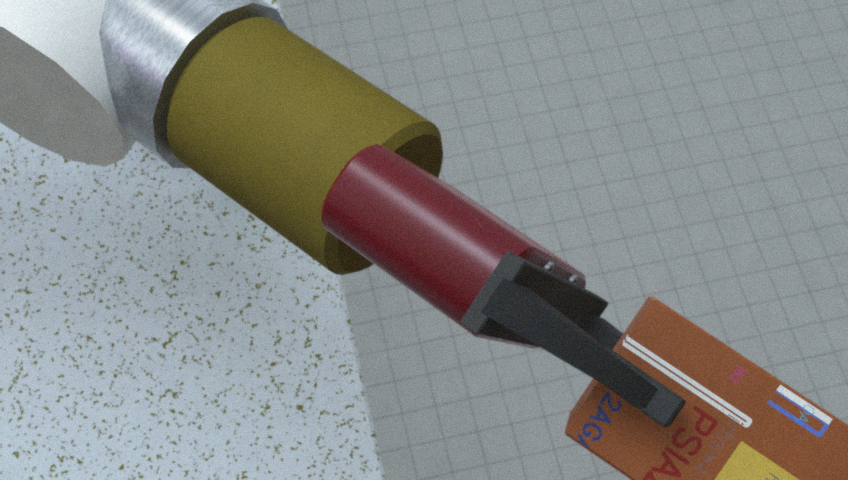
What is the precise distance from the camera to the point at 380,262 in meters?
0.329

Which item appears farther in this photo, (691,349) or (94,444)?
(94,444)

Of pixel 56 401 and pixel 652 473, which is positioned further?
pixel 56 401

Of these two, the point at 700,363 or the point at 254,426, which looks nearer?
the point at 700,363

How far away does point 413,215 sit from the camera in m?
0.323

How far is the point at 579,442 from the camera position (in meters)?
0.306

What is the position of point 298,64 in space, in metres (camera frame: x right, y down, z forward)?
(-0.040, -0.056, 0.371)

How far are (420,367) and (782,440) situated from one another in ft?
4.022

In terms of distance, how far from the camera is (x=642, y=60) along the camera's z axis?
5.700ft

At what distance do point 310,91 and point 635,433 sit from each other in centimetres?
14.7

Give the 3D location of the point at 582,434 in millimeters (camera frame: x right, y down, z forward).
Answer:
(42, 51, 306)

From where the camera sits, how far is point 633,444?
0.303m

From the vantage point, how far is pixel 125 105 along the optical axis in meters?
0.387

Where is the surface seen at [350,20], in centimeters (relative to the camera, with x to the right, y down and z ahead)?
(-11.2, -33.4, 175.8)

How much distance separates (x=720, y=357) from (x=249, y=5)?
194mm

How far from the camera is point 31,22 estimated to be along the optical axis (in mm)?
373

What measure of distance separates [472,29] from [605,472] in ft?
2.294

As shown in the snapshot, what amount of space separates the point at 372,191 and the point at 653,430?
0.101 m

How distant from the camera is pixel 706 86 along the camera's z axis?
1.719 metres

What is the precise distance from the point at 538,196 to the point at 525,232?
6.1 centimetres

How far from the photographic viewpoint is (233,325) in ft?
2.091
